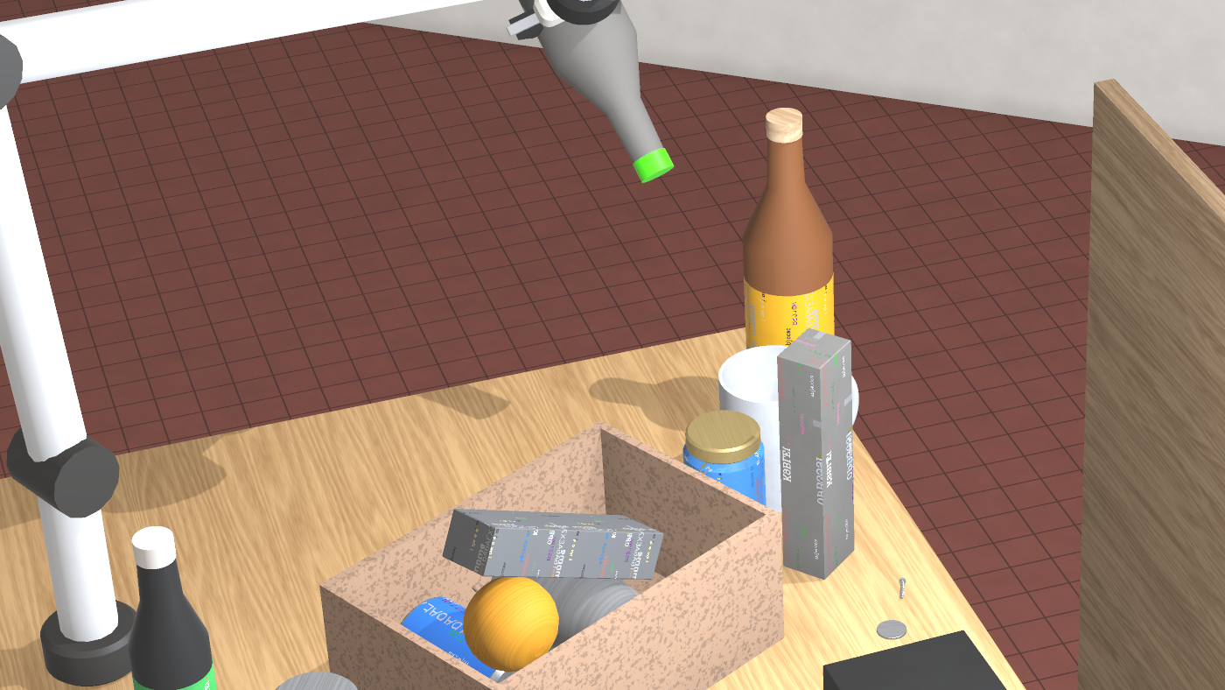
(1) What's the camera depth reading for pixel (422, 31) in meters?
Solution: 5.32 metres
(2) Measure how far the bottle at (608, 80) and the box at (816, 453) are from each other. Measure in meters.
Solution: 0.36 metres
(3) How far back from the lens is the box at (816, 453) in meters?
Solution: 2.66 metres
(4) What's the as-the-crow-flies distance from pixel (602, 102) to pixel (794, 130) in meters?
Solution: 0.16 metres
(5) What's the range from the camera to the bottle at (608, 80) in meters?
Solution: 2.77 metres
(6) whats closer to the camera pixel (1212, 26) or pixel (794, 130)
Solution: pixel (794, 130)
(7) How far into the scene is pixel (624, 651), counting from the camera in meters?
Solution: 2.52 metres
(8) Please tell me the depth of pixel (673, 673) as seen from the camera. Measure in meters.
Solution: 2.57 metres
